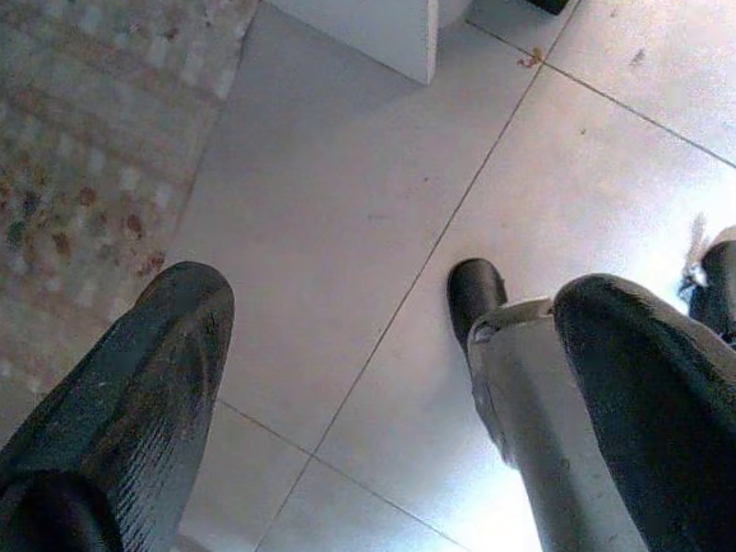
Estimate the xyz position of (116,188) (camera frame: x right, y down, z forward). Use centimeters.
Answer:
(-34.1, -12.0, 70.3)

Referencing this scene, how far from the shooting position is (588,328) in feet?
0.310

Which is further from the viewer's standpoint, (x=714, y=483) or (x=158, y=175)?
(x=158, y=175)

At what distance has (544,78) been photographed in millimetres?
607

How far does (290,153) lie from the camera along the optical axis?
0.660m

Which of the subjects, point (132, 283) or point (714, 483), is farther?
point (132, 283)

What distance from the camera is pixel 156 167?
690 mm

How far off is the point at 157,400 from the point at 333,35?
0.622m

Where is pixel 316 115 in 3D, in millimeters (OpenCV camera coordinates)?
(-64, -200, 647)

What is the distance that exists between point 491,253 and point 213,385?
579 millimetres

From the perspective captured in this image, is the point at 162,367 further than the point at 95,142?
No

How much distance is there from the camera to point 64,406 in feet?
0.198

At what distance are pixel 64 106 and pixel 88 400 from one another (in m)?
0.779

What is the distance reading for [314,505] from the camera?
28.56 inches

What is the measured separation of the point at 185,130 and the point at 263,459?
1.497ft

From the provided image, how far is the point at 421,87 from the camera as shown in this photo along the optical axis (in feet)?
2.047

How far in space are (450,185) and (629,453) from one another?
22.66 inches

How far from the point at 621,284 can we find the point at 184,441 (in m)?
0.076

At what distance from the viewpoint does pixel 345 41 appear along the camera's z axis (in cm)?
60.7

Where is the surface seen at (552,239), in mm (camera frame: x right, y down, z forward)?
(223, -45, 631)

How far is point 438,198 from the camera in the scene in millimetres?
641
